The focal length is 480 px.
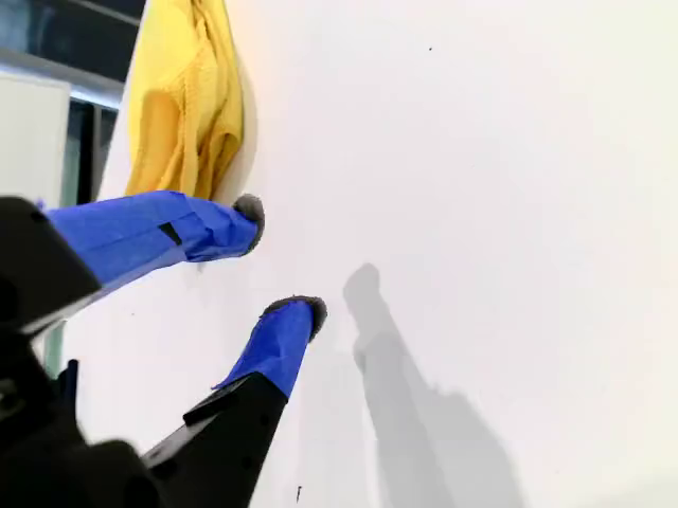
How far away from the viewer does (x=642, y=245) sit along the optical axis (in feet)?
0.32

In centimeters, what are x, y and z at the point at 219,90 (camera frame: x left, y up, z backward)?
(6.4, 8.5, -25.2)

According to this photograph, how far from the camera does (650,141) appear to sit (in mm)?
99

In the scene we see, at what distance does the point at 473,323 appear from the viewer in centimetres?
12.7

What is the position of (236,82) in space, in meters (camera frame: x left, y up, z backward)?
(0.058, 0.094, -0.263)

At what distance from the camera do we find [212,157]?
0.25 meters

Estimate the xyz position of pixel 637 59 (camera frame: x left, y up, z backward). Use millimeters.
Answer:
(-63, 41, -102)

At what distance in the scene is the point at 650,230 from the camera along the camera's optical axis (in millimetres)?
97

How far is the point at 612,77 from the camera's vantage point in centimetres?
10.6

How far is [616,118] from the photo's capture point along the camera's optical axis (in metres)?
0.10

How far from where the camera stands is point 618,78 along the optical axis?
0.10 metres

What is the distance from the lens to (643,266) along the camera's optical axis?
0.10 meters
